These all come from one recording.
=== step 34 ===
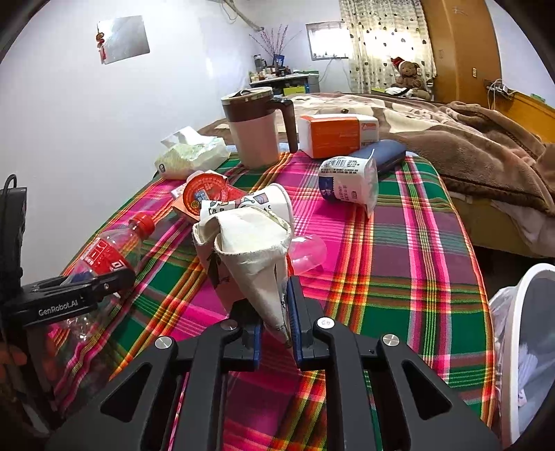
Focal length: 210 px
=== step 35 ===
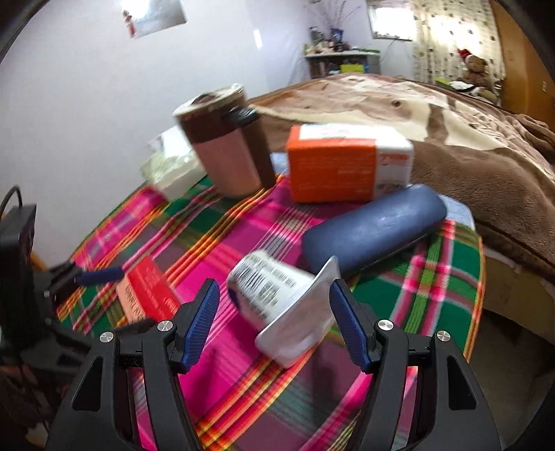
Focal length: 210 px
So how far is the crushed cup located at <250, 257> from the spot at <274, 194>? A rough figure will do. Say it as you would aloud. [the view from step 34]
One hundred eleven millimetres.
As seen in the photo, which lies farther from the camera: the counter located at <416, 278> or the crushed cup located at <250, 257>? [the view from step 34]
The counter.
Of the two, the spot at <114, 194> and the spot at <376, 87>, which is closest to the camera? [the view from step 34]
The spot at <114, 194>.
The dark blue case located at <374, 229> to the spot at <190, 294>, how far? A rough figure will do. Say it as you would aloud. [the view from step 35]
One hundred seventy-six millimetres.
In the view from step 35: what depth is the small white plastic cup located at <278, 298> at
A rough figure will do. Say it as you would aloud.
One hundred twelve millimetres.
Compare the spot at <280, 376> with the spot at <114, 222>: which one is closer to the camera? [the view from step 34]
The spot at <280, 376>.
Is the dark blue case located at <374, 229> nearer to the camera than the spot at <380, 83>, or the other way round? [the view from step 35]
The dark blue case located at <374, 229>.
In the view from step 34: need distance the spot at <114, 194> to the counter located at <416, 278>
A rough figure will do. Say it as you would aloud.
One thousand four hundred sixty-three millimetres.
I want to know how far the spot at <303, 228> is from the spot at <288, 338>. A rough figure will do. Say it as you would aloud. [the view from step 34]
One hundred forty-one millimetres.
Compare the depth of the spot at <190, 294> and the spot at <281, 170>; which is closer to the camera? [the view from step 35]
The spot at <190, 294>.
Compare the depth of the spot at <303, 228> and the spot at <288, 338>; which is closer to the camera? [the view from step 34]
The spot at <288, 338>.
